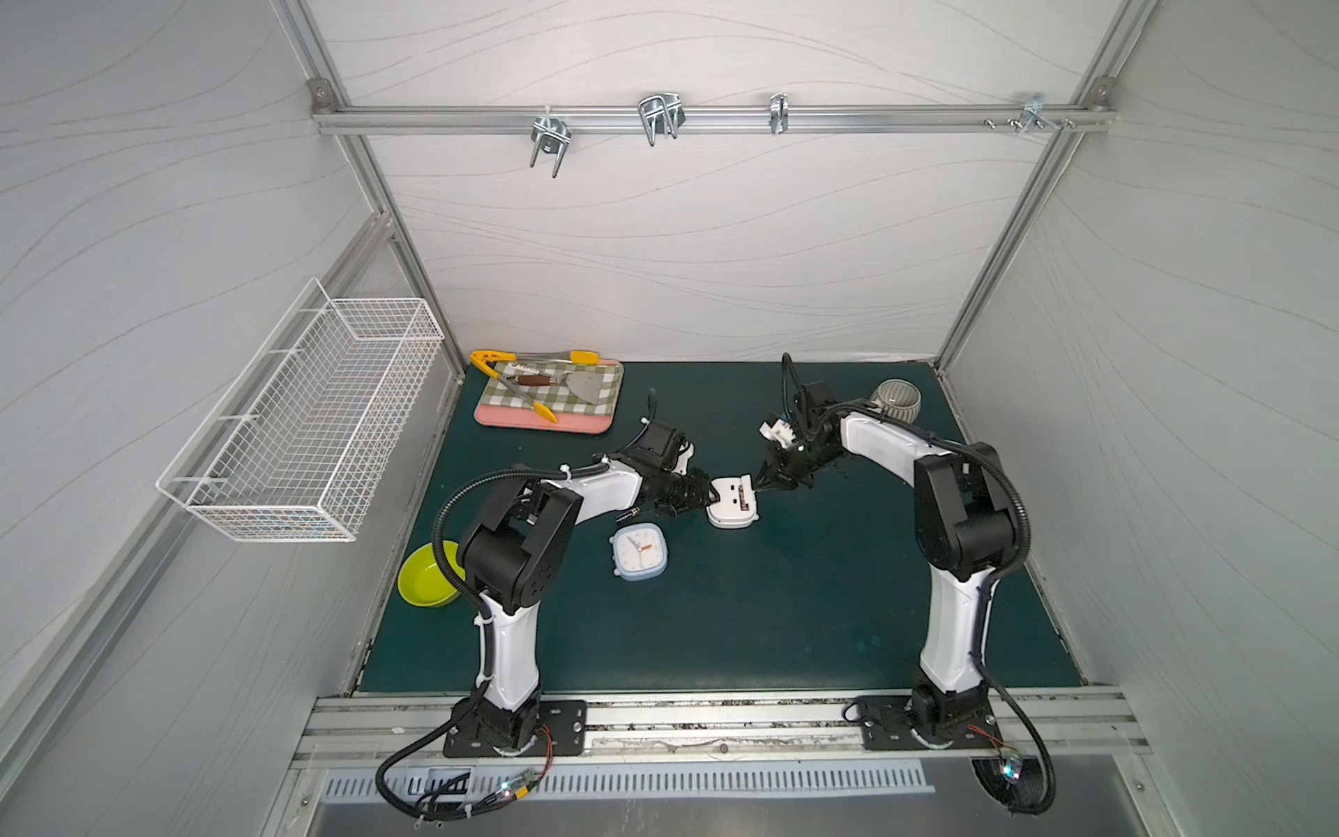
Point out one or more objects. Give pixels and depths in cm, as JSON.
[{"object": "blue white alarm clock", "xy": [639, 552], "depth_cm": 89.5}, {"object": "checkered green cloth", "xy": [609, 402], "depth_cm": 114.4}, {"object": "aluminium base rail", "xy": [1107, 730], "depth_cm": 76.3}]
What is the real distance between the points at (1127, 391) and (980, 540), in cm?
45.0
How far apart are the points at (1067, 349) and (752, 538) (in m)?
0.644
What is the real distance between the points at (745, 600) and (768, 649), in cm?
9.3
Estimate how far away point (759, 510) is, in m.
0.971
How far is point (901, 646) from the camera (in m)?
0.834
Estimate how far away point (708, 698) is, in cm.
78.0
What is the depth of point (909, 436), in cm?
64.5
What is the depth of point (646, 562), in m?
0.889
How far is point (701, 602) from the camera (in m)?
0.889
